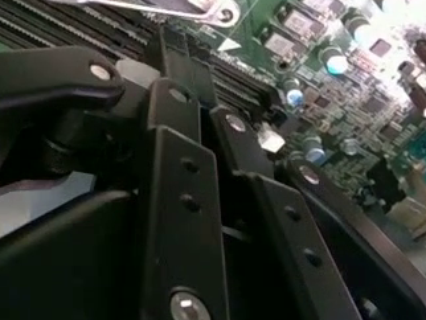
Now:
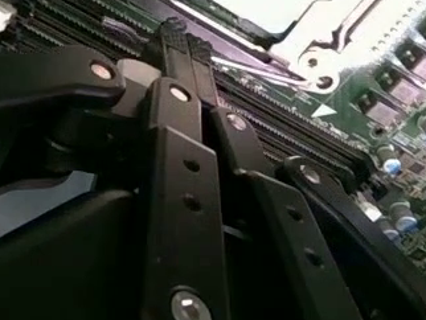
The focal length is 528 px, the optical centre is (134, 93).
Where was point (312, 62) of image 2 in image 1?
out of view
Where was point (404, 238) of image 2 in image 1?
[319, 174]
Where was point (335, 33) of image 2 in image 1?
out of view
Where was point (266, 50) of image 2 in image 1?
out of view
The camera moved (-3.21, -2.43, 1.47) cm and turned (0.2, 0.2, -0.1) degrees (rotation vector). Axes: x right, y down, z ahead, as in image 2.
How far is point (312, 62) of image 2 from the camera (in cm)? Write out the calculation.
Same point in image 1: out of view, so can't triangulate
Depth ≈ 17.1 cm
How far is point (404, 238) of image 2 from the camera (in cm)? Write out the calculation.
Same point in image 1: (319, 174)
Lens distortion: small
Corrected for the turn = (319, 174) rotated by (-0.2, -0.2, 0.1) degrees = (317, 176)
Shift in x = 317 - 404 = -87 px
Pixels from centre = 317 - 134 = 183 px
Depth = (focal length · move right - pixels from centre · move ahead) / shift = (528 · (-3.21) - 183 · 1.47) / (-87) = (-1694.88 - 269.01) / (-87) = -1963.89 / (-87) = 22.6 cm
